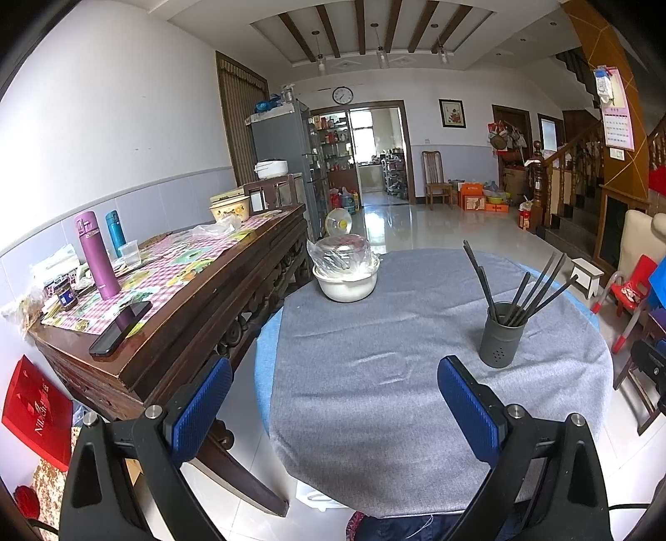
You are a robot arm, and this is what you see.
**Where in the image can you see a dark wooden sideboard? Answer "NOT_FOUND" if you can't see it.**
175,308

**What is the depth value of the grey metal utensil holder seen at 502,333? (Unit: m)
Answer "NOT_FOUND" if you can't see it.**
Maybe 0.352 metres.

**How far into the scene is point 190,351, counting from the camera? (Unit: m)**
Approximately 0.366 metres.

